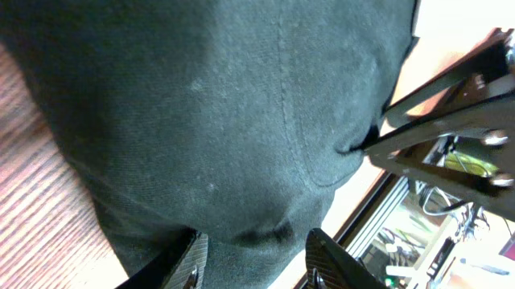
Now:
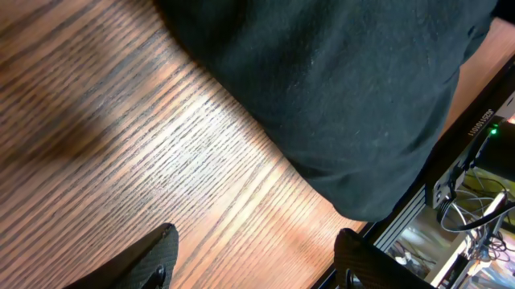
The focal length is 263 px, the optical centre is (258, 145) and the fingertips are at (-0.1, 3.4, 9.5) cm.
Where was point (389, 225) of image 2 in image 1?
[372, 216]
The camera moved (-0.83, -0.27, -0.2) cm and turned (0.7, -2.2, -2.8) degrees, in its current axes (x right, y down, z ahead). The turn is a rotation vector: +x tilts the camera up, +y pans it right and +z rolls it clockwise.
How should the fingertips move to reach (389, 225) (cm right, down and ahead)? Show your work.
Same point in image 1: (372, 216)
Lens distortion: small
With the camera's turn undone = (372, 216) rotated by (-0.7, 2.2, 2.8) degrees = (381, 227)
Disparity in x = 381 − 389 = -8 px, too small to triangulate
Depth by eye ≈ 30.5 cm
Right of the camera ≈ 15.4 cm
Down from the camera ≈ 9.5 cm
From the fingertips = (right, down, depth) − fingertips = (15.4, 9.5, 30.5) − (-0.1, 3.4, 9.5) = (15.5, 6.1, 21.0) cm
Would the fingertips close on that exact spot? no
